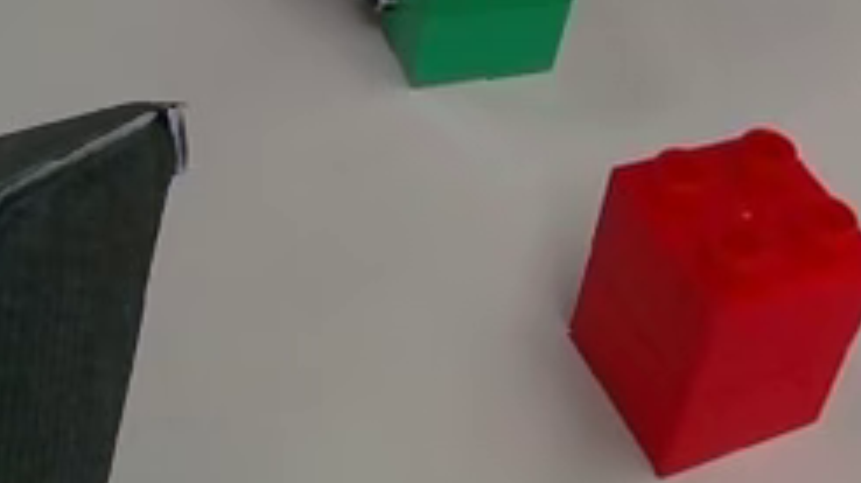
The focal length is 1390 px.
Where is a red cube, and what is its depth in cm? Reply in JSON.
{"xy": [722, 295], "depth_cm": 18.9}
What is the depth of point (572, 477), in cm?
20.5
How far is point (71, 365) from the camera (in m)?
0.08
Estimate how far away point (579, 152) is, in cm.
26.2
